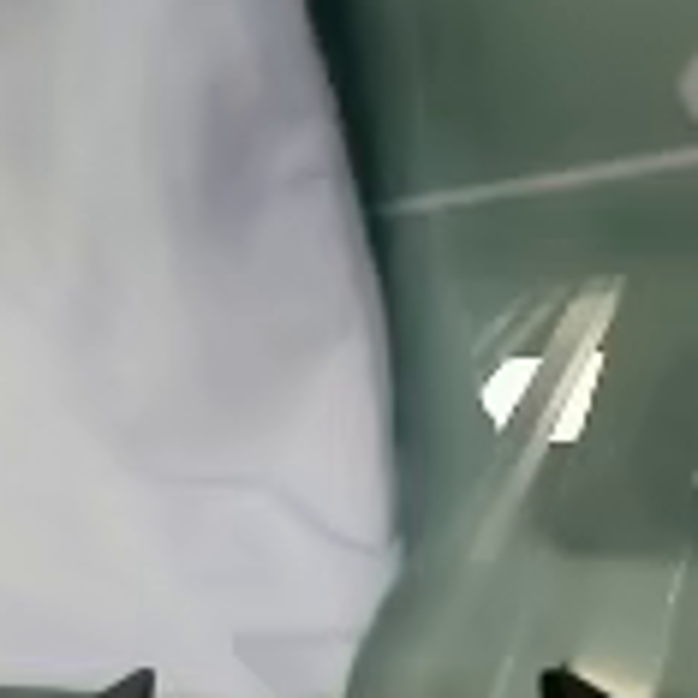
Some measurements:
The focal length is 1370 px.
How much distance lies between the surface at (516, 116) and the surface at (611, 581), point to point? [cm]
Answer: Roughly 7.4 centimetres.
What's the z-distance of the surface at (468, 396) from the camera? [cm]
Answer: Roughly 18.7 centimetres.
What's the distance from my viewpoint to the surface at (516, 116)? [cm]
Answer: Roughly 15.4 centimetres.
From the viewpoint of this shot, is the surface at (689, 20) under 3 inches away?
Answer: No.
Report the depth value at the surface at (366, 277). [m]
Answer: Roughly 0.177 metres.
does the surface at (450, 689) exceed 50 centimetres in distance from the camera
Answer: No.
